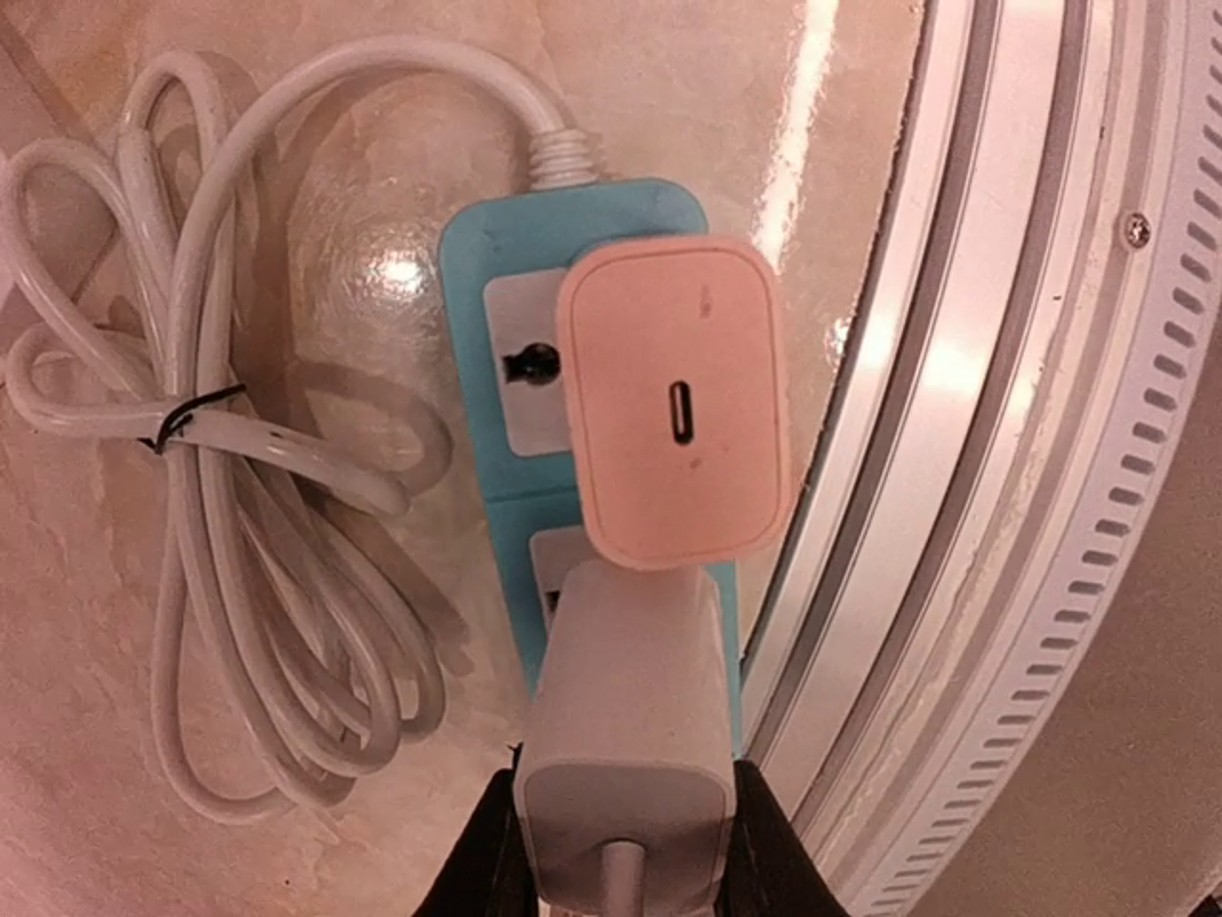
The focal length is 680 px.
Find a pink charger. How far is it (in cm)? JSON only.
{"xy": [669, 319], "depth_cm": 7.7}
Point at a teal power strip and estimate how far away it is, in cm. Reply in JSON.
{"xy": [541, 230], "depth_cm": 11.0}
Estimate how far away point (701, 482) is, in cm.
8.3
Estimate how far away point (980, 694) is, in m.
0.193
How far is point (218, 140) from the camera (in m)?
0.114
